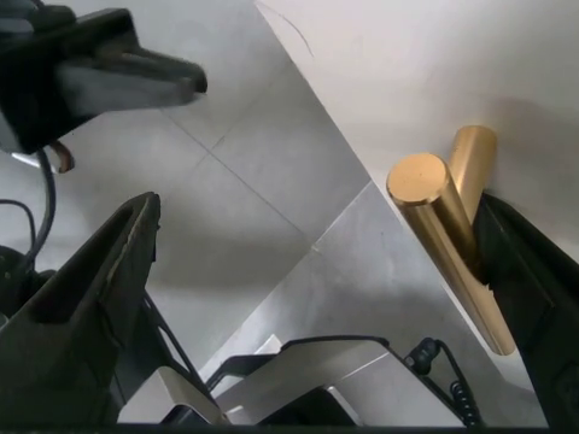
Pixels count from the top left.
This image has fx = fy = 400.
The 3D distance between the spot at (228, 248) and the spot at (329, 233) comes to 10.0 inches.
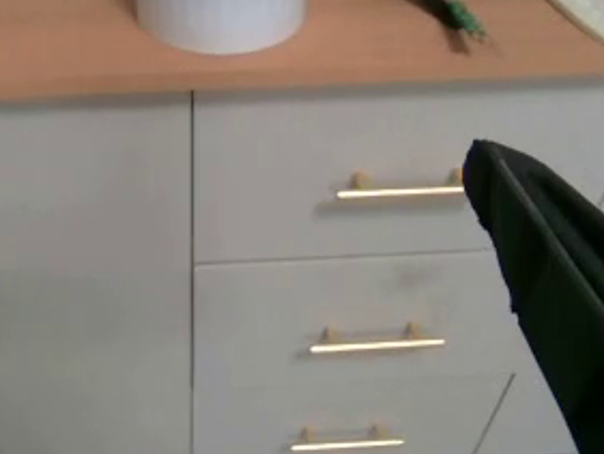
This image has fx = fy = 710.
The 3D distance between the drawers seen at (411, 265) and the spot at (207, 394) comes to 11.6 inches.
